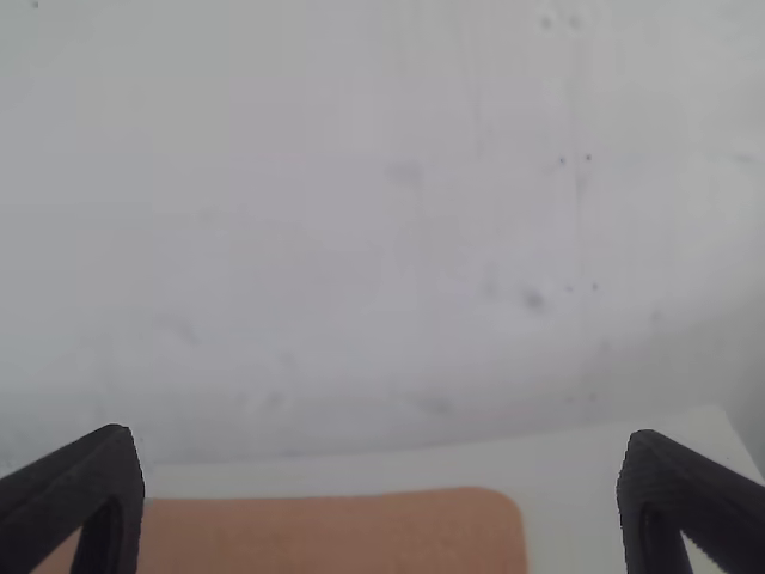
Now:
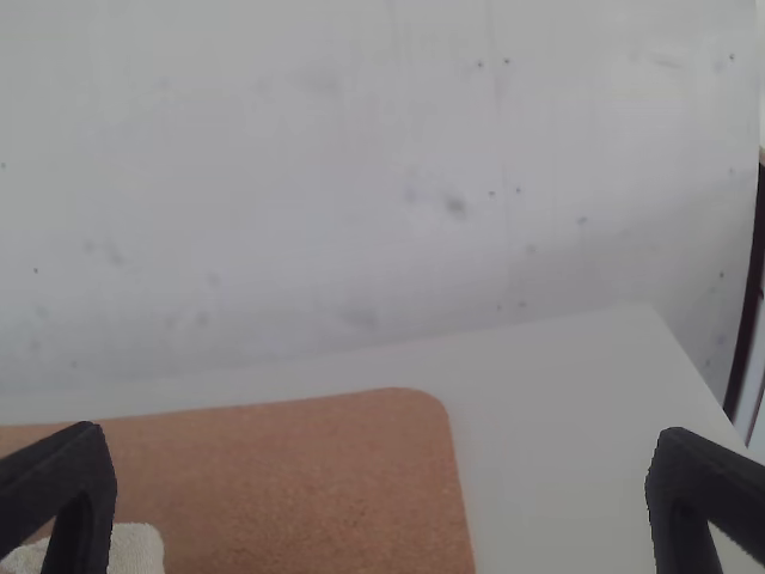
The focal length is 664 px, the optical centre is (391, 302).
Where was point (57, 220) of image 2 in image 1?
[133, 292]
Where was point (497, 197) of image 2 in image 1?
[574, 294]
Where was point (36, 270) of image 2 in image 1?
[108, 339]
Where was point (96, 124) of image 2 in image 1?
[175, 200]
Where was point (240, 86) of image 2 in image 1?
[324, 173]
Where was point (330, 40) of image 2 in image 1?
[414, 130]
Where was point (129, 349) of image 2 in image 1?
[201, 424]
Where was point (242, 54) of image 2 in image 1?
[325, 140]
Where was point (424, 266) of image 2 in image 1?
[501, 359]
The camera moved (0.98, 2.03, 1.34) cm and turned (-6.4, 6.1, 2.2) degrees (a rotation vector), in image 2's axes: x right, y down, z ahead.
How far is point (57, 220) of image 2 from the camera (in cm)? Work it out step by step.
Match in image 1: (133, 292)
Lens distortion: too large to triangulate
Depth ≈ 76.2 cm
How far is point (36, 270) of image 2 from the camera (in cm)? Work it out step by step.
Match in image 1: (108, 339)
Lens distortion: too large to triangulate
Depth ≈ 79.6 cm
